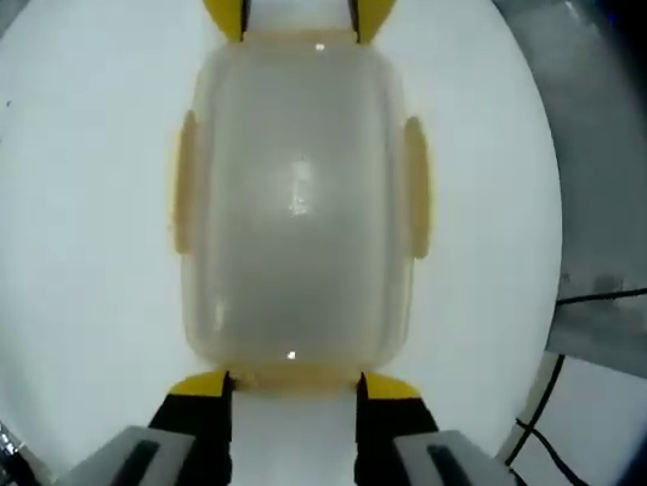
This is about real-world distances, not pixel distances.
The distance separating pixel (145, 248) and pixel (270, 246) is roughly 0.069m.
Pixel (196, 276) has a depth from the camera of 0.115m.
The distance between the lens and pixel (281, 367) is 0.120m.
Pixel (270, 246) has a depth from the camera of 0.120m.
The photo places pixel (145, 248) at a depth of 0.112m.
